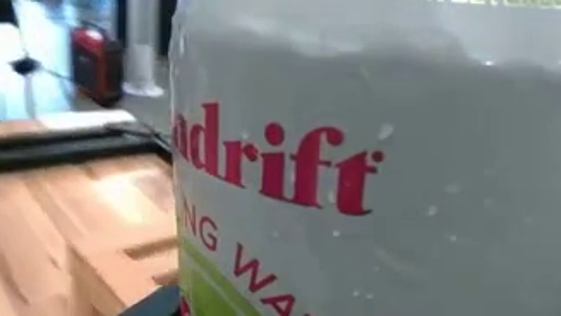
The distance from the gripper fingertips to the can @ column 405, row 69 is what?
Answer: 6.2 cm.
